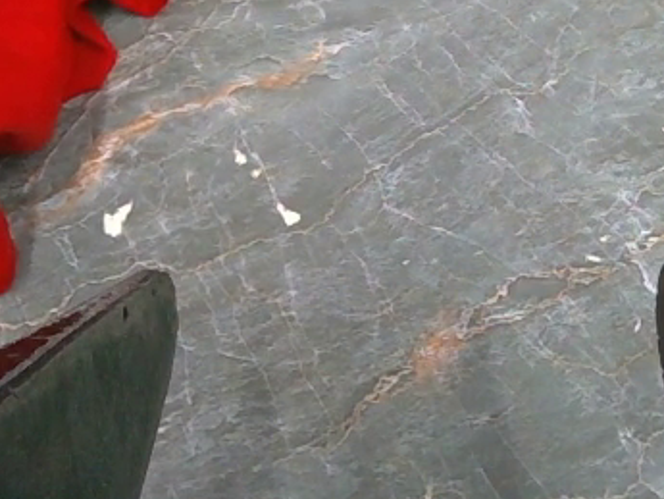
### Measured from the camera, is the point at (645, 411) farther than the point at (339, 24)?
No

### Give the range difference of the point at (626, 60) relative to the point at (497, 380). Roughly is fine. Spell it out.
Four centimetres

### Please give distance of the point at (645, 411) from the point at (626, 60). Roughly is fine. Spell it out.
Eleven centimetres

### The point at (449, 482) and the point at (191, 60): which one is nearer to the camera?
The point at (449, 482)

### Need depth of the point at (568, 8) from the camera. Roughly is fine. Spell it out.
Twenty-seven centimetres

